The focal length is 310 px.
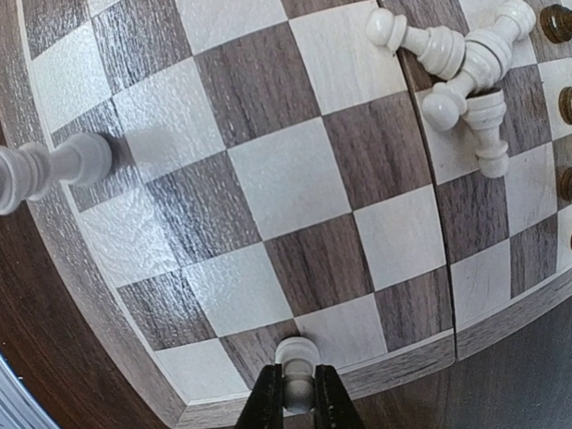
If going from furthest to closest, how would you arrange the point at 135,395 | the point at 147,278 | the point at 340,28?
the point at 135,395
the point at 147,278
the point at 340,28

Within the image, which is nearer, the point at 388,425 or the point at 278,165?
the point at 278,165

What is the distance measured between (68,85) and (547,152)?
17.6 centimetres

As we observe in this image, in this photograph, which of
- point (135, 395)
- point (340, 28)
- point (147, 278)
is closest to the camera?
point (340, 28)

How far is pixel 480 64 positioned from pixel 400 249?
0.064 meters

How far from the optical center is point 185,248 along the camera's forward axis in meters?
0.099

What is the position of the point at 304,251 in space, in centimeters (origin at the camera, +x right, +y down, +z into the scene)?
(0.6, 1.2, 9.9)

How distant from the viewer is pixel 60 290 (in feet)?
0.431

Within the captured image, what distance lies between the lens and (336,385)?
0.077 metres

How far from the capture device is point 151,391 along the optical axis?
0.388 ft

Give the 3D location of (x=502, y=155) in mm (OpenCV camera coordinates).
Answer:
(67, -18, 80)

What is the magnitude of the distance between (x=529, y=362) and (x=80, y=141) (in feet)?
0.890

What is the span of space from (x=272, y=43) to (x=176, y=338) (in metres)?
0.108

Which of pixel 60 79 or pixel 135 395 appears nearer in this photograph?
pixel 60 79

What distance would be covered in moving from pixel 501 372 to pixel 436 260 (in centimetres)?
13.4

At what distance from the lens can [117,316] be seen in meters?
0.107

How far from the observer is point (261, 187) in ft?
0.307

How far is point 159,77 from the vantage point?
0.084 metres

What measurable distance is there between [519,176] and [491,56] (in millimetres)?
49

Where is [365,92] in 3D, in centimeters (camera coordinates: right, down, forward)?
(2.3, -3.6, 8.6)

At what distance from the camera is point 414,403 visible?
0.511 ft

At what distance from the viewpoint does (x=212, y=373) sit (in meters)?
0.114

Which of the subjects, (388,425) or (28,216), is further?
(388,425)
